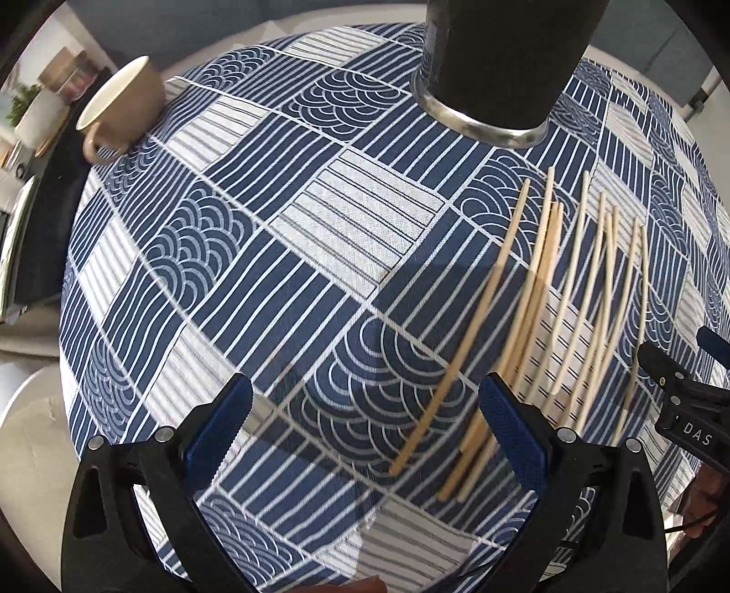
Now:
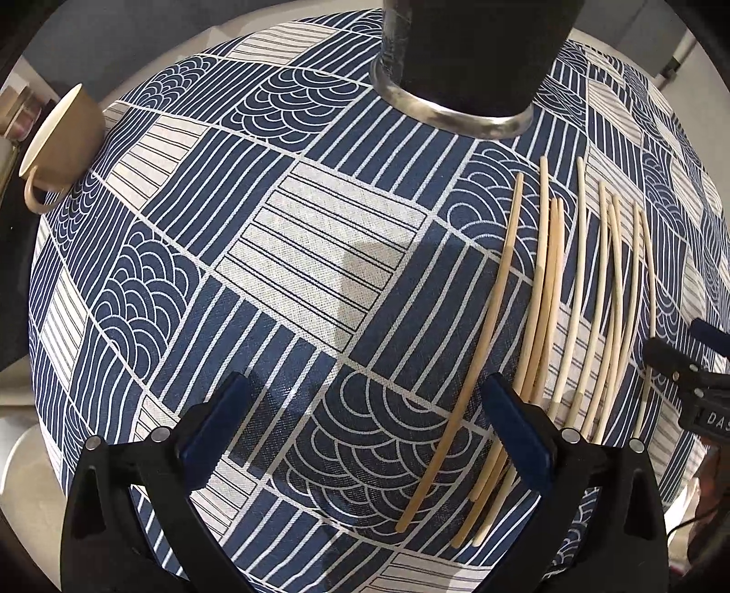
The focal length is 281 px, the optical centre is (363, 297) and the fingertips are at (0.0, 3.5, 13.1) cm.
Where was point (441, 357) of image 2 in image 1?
[445, 313]
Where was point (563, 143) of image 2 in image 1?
[572, 157]
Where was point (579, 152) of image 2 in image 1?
[586, 166]
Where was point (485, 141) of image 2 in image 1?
[501, 149]
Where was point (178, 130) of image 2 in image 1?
[239, 110]
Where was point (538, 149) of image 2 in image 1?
[548, 160]
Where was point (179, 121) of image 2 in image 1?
[240, 103]
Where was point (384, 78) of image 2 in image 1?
[422, 87]
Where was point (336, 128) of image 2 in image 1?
[378, 126]
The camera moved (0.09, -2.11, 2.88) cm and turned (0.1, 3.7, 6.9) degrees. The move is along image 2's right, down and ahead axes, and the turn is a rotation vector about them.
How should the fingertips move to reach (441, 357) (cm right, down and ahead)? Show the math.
Match in image 1: (445, 313)
Lens distortion: small
Without the rotation = (445, 313) rotated by (-0.1, -3.7, -6.9) degrees = (427, 304)
Shift in y = 304 - 357 = -53 px
Pixels from centre = 304 - 297 = 7 px
Depth = (focal length × move down - pixels from centre × move ahead) / shift = (281 × (-2.11) - 7 × 2.88) / (-53) = (-592.91 - 20.16) / (-53) = -613.07 / (-53) = 11.6 cm
Right of the camera ≈ 3.4 cm
Down from the camera ≈ 2.6 cm
Offset = (right, down, depth) - fingertips = (3.4, 2.6, 11.6) - (0.0, 3.5, 13.1) = (3.4, -0.9, -1.5) cm
Between the fingers? maybe
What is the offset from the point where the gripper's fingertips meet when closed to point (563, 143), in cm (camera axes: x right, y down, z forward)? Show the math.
Match in image 1: (572, 157)
Lens distortion: large, but it mostly cancels out here
Without the rotation = (572, 157) rotated by (-0.1, -3.7, -6.9) degrees = (528, 141)
Shift in x = 528 - 563 = -35 px
Pixels from centre = 528 - 363 = 165 px
Depth = (focal length × move right - pixels from centre × move ahead) / shift = (281 × 0.09 - 165 × 2.88) / (-35) = (25.29 - 475.2) / (-35) = -449.91 / (-35) = 12.9 cm
Right of the camera ≈ 13.2 cm
Down from the camera ≈ -10.2 cm
Offset = (right, down, depth) - fingertips = (13.2, -10.2, 12.9) - (0.0, 3.5, 13.1) = (13.2, -13.7, -0.2) cm
Between the fingers? no
